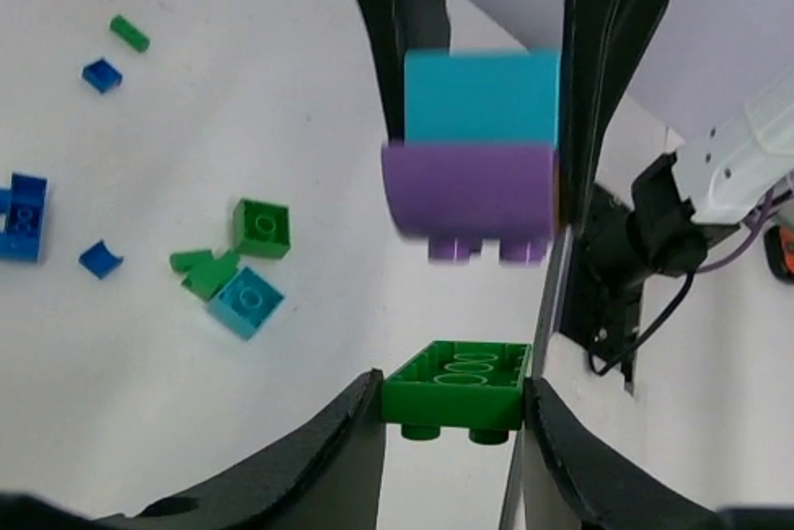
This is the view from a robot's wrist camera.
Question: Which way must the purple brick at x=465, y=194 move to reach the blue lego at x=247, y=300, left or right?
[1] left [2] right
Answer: [1]

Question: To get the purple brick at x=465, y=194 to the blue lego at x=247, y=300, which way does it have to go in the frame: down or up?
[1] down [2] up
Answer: [1]

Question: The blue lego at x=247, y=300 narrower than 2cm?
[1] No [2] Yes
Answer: [1]

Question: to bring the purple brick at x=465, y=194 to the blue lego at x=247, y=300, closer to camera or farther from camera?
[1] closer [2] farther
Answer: [2]

